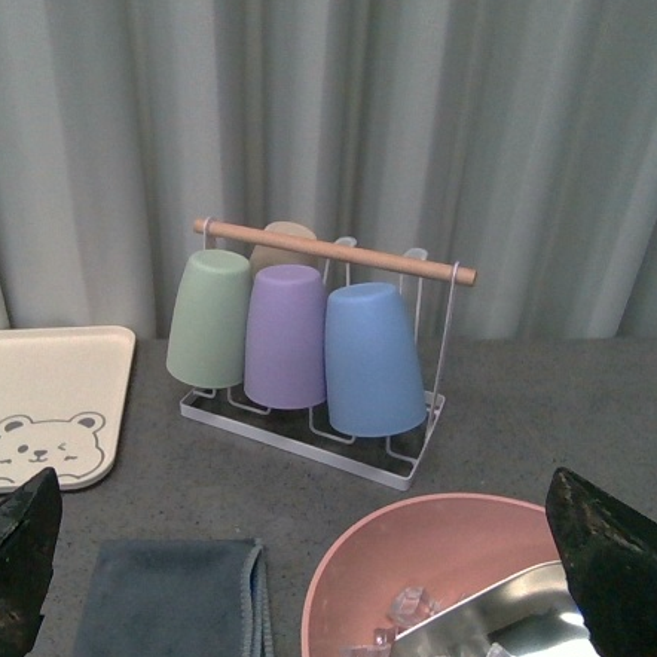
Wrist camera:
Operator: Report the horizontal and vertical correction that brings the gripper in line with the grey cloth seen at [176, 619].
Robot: 5.3cm left and 27.7cm down
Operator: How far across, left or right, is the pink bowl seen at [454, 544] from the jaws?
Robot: 12.0cm right
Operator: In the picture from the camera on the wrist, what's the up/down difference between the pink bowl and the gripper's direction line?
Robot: 21.5cm down
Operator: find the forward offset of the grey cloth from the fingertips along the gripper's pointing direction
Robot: 17.1cm
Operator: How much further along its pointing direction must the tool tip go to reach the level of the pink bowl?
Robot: 17.8cm
